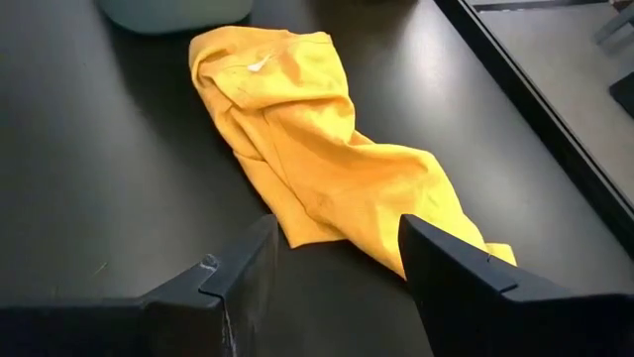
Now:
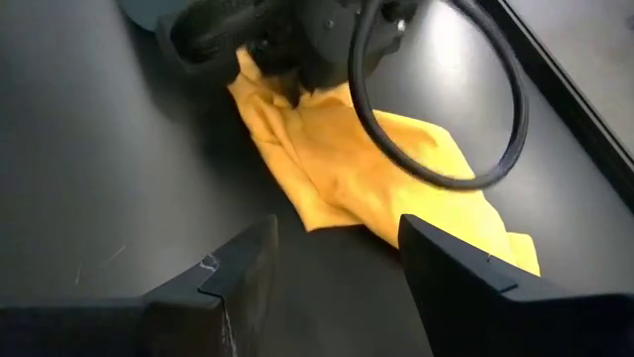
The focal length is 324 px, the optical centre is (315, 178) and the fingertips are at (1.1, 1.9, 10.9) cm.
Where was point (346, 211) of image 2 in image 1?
[331, 227]
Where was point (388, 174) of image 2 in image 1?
[374, 190]
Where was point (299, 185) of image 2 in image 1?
[284, 201]
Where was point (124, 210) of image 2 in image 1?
[106, 224]
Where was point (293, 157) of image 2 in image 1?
[277, 171]
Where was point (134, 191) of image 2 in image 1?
[115, 205]
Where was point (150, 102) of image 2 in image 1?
[131, 113]
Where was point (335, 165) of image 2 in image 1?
[320, 180]
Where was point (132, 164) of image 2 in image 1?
[113, 177]
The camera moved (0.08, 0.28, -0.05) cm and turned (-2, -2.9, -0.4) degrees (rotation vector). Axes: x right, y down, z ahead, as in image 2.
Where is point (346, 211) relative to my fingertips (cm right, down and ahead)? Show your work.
Match in image 1: (331, 227)
Lens distortion: small
Without the rotation = (331, 227) rotated by (2, 2.9, 0.4) degrees = (347, 216)
Parallax in y = 216 - 211 = 5 px, too small to triangulate
Estimated depth ≈ 27.4 cm
Right of the camera = (x - centre x) * depth / focal length = (346 - 315) * 27.4 / 324 = 2.6 cm
Down from the camera = (y - centre y) * depth / focal length = (211 - 178) * 27.4 / 324 = 2.8 cm
Offset = (right, down, depth) - fingertips = (2.6, 2.8, 27.4) - (1.1, 1.9, 10.9) = (1.5, 0.9, 16.5) cm
Between the fingers? no
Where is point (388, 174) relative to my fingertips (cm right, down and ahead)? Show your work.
Match in image 1: (374, 190)
Lens distortion: small
Without the rotation = (374, 190) rotated by (2, 2.9, 0.4) degrees = (391, 179)
Parallax in y = 179 - 174 = 5 px, too small to triangulate
Estimated depth ≈ 25.6 cm
Right of the camera = (x - centre x) * depth / focal length = (388 - 315) * 25.6 / 324 = 5.8 cm
Down from the camera = (y - centre y) * depth / focal length = (174 - 178) * 25.6 / 324 = -0.3 cm
Offset = (right, down, depth) - fingertips = (5.8, -0.3, 25.6) - (1.1, 1.9, 10.9) = (4.7, -2.2, 14.7) cm
Between the fingers? no
